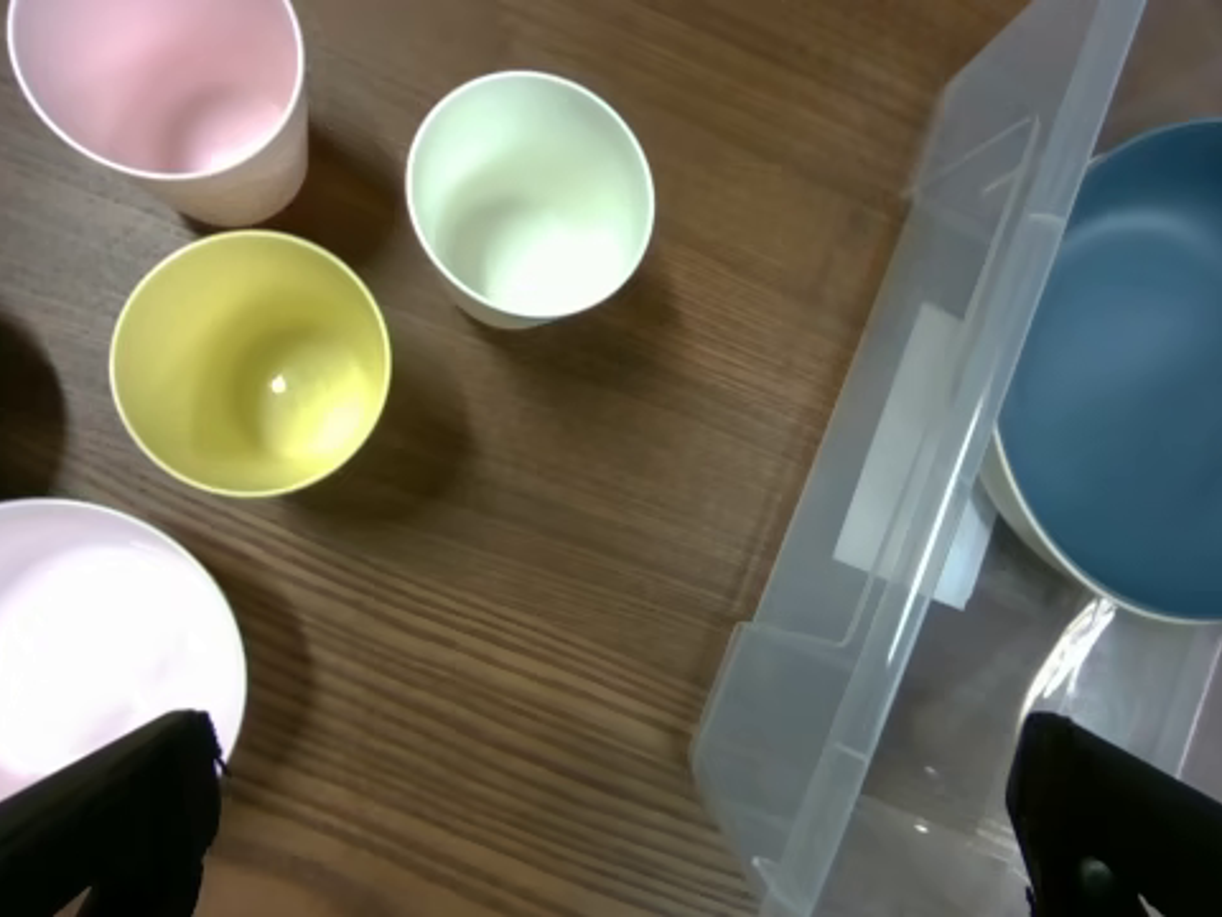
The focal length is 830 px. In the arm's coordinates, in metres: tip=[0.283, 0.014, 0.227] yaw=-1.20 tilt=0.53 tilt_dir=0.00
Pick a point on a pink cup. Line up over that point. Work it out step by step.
Pink cup: pixel (156, 77)
Going straight down, the gripper lands at: (489, 565)
Error right in the image: about -0.124 m
Error up in the image: about 0.176 m
Image right, in the arm's axes = (cos(yaw), sin(yaw)) = (cos(-1.20), sin(-1.20)) = (0.362, -0.932)
Image up, in the arm's axes = (-sin(yaw), cos(yaw)) = (0.932, 0.362)
Move = error right * image right + error up * image up = -0.124 * (0.362, -0.932) + 0.176 * (0.932, 0.362) = (0.119, 0.179) m
New position = tip + move = (0.283, 0.014) + (0.119, 0.179) = (0.402, 0.193) m
Length of the move = sqrt(0.119^2 + 0.179^2) = 0.215 m
Lined up to begin with (within 0.02 m)? 0.215 >= 0.02, so no
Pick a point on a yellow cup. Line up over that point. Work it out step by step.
Yellow cup: pixel (248, 352)
Going straight down, the gripper lands at: (489, 565)
Error right in the image: about -0.092 m
Error up in the image: about 0.080 m
Image right, in the arm's axes = (cos(yaw), sin(yaw)) = (cos(-1.20), sin(-1.20)) = (0.362, -0.932)
Image up, in the arm's axes = (-sin(yaw), cos(yaw)) = (0.932, 0.362)
Move = error right * image right + error up * image up = -0.092 * (0.362, -0.932) + 0.080 * (0.932, 0.362) = (0.041, 0.115) m
New position = tip + move = (0.283, 0.014) + (0.041, 0.115) = (0.324, 0.129) m
Length of the move = sqrt(0.041^2 + 0.115^2) = 0.122 m
Lined up to begin with (within 0.02 m)? 0.122 >= 0.02, so no
